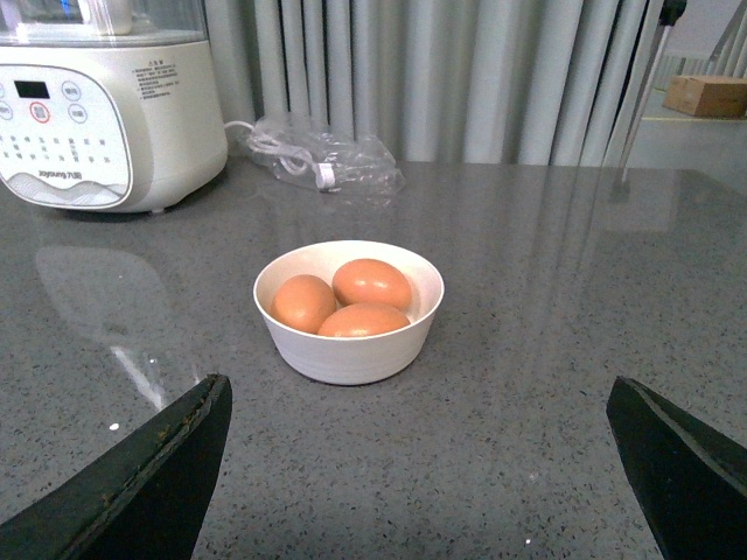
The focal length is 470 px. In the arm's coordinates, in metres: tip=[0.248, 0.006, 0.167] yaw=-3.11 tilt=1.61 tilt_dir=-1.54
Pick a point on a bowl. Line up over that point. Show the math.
Bowl: at (351, 343)
Going straight down, the gripper lands: below the picture
Error right in the picture ~ -0.022 m
Error up in the picture ~ 0.126 m
Picture right, in the arm's axes = (cos(yaw), sin(yaw)) = (cos(-3.11), sin(-3.11)) = (-1.000, -0.032)
Picture up, in the arm's axes = (-sin(yaw), cos(yaw)) = (0.032, -1.000)
Move = error right * picture right + error up * picture up = -0.022 * (-1.000, -0.032) + 0.126 * (0.032, -1.000) = (0.026, -0.125) m
Goal = tip + move = (0.248, 0.006) + (0.026, -0.125) = (0.274, -0.119) m
Length of the move = sqrt(0.026**2 + (-0.125)**2) = 0.128 m
Lined up before moving (within 0.02 m)? 0.128 >= 0.02, so no
